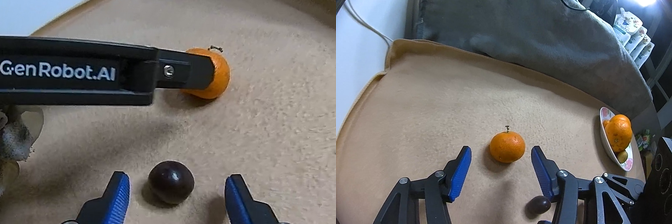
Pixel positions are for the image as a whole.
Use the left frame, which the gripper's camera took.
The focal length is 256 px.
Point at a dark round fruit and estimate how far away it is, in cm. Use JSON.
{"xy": [171, 183], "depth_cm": 12.6}
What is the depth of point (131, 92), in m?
0.08
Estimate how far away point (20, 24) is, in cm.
26.4
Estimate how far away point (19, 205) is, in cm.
14.5
